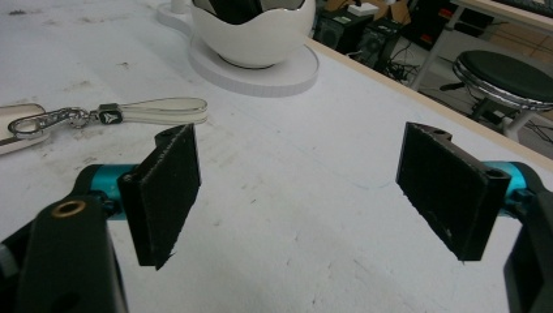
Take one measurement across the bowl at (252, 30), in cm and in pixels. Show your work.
Actual span ~ 11.9 cm
Edges: (197, 34), (308, 34)
Span in the image = 308 - 197 = 111 px
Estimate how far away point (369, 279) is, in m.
0.18
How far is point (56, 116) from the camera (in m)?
0.21
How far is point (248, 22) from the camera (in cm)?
26.0
